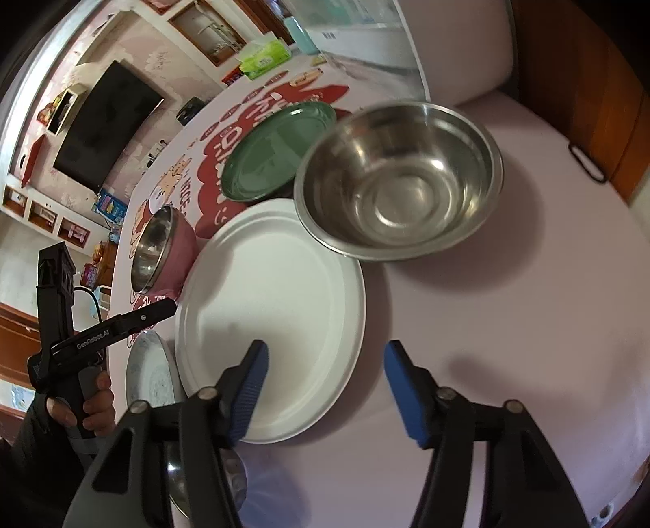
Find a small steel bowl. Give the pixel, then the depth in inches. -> <234, 478>, 6 in
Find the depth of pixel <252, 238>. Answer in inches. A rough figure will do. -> 10 in
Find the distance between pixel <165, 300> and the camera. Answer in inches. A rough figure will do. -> 8 in
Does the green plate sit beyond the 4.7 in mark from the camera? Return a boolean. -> true
